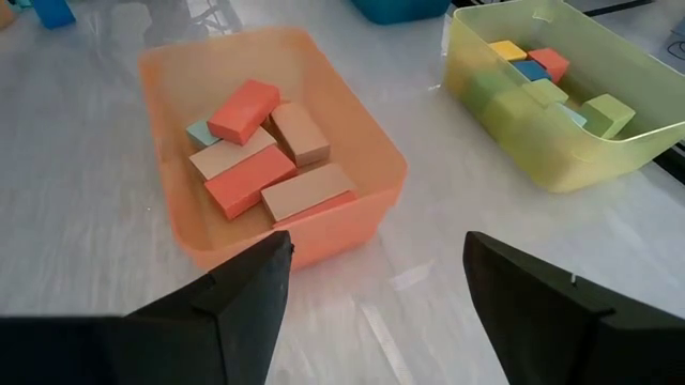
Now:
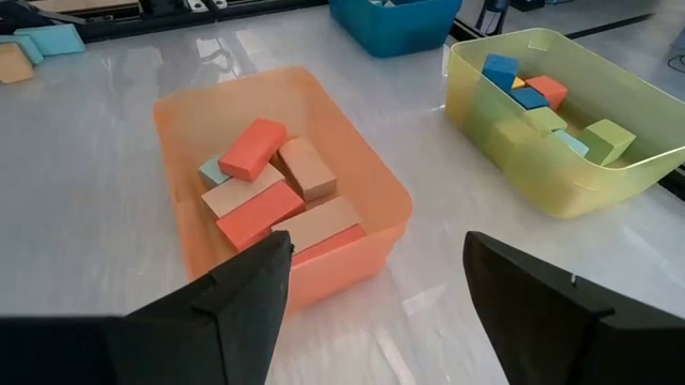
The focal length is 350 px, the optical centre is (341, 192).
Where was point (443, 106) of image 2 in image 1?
[442, 79]
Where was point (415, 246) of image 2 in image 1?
[408, 215]
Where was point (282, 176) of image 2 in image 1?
[273, 140]
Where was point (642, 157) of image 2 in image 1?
[642, 132]
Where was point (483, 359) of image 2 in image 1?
[471, 327]
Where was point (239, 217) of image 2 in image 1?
[228, 180]
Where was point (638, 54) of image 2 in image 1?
[639, 37]
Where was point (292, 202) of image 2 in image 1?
[284, 167]
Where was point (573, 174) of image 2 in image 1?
[571, 147]
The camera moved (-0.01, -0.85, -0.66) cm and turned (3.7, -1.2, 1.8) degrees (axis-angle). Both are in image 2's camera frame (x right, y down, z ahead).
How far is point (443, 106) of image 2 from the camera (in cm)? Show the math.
In image 1: (442, 79)
Lens distortion: small
Corrected for the turn = (442, 79) rotated by (-3.7, 1.2, -1.8) degrees = (445, 100)
Disparity in y = 100 - 106 = -6 px, too small to triangulate
Depth by eye: about 37.8 cm
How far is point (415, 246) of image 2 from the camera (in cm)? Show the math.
In image 1: (408, 215)
Lens distortion: small
Corrected for the turn = (408, 215) rotated by (-3.7, 1.2, -1.8) degrees = (417, 236)
Disparity in y = 236 - 246 = -10 px
Pixels from centre = 236 - 192 = 44 px
Depth = (focal length * move down - pixels from centre * move ahead) / disparity = (350 * (-0.85) - 44 * (-0.66)) / (-10) = (-297.5 - (-29.04)) / (-10) = -268.46 / (-10) = 26.8 cm
